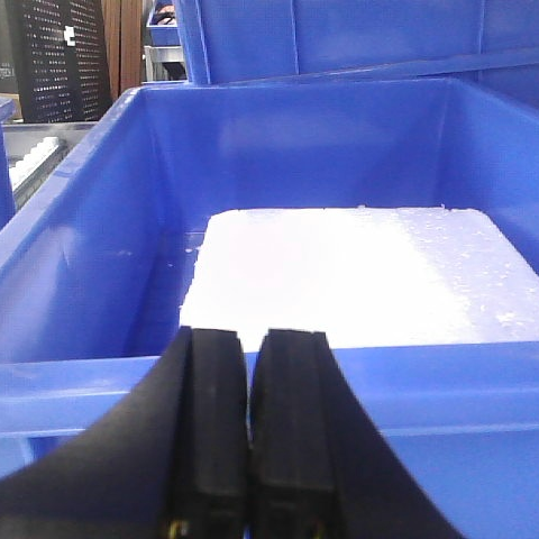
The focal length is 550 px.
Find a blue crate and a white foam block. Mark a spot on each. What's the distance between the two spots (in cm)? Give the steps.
Blue crate: pixel (56, 320), depth ≈ 27.5 cm
White foam block: pixel (365, 275), depth ≈ 38.9 cm
Offset in the image plane ≈ 18.1 cm
Depth offset = 38.9 − 27.5 = 11.4 cm
Total distance = √(offset in the image plane² + depth offset²) = √(18.1² + 11.4²) = 21.4 cm
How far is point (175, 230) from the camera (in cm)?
62.2
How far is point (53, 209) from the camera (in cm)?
28.8
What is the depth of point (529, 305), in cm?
34.8
